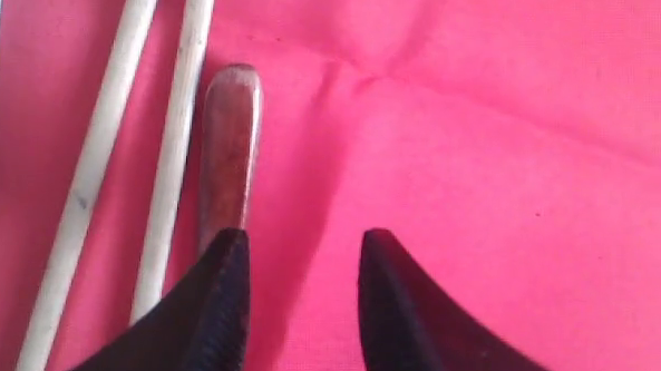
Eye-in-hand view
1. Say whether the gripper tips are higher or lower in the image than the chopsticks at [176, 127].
In the image, the gripper tips appear lower than the chopsticks at [176, 127].
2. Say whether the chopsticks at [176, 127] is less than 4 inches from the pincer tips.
yes
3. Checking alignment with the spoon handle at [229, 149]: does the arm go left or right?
Left, judging by the image.
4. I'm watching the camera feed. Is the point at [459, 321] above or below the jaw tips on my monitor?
The point at [459, 321] appears below the jaw tips in the frame.
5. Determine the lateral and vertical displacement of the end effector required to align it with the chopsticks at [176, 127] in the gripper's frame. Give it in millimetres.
You'd move 34 millimetres to the left and 20 millimetres up.
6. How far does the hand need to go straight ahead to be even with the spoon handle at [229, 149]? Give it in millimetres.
Roughly 31 millimetres.
